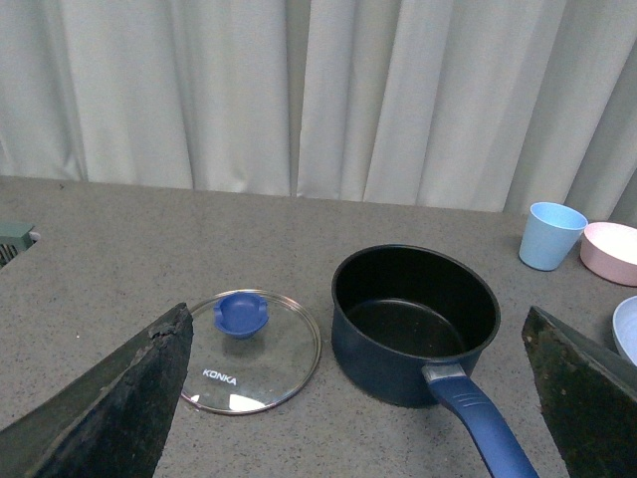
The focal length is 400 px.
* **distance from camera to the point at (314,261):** 57.9 cm
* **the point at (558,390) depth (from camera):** 8.6 cm
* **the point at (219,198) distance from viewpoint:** 72.0 cm
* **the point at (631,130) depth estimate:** 64.9 cm
